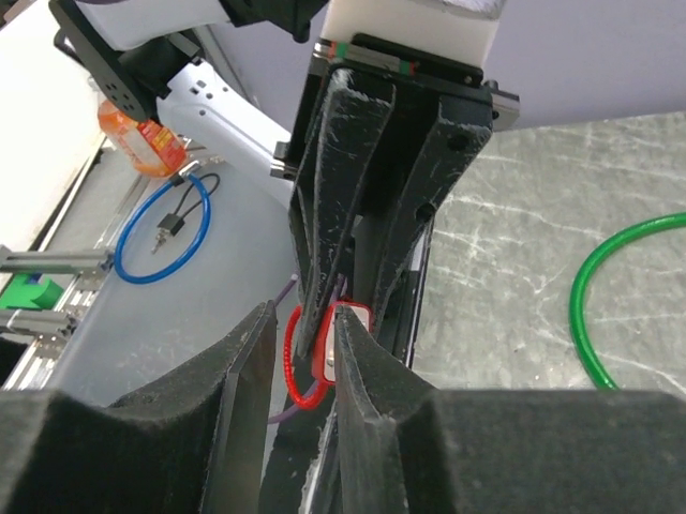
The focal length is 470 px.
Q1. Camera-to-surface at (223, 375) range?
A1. 0.085 m

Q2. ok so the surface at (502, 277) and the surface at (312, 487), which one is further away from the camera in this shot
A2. the surface at (502, 277)

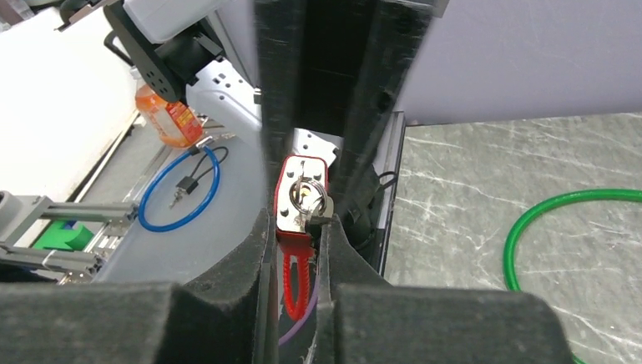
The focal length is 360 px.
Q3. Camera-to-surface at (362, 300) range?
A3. 0.034 m

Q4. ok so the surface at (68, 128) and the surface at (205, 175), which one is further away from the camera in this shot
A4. the surface at (68, 128)

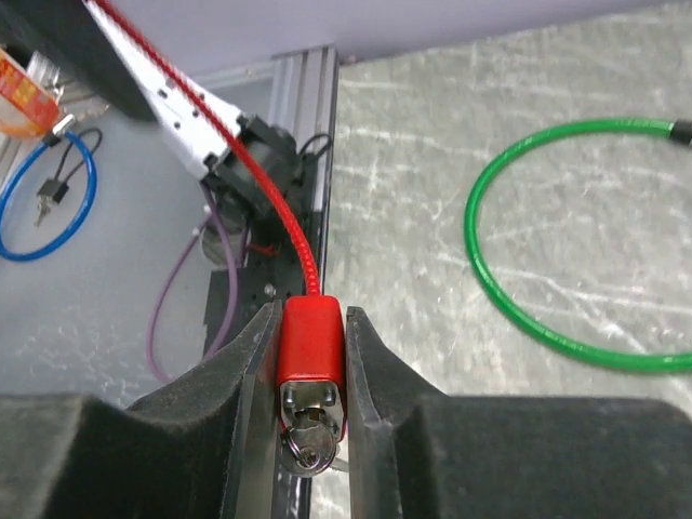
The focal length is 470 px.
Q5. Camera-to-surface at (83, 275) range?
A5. 0.588 m

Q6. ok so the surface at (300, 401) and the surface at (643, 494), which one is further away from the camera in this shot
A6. the surface at (300, 401)

